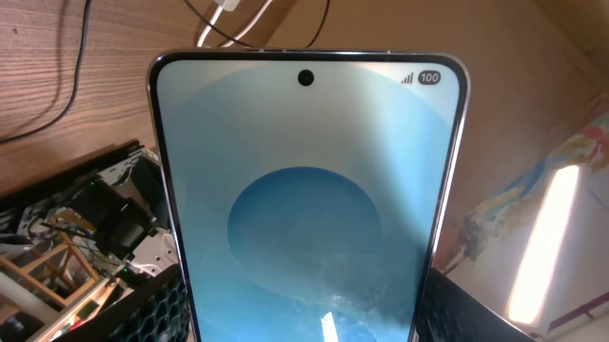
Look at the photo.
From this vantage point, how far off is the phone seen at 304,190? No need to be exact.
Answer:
8 centimeters
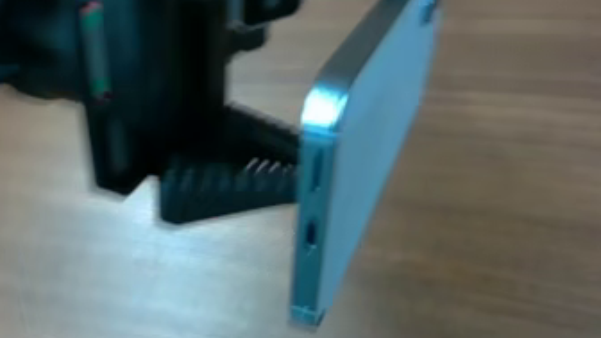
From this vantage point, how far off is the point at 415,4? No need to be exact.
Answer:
18 centimeters
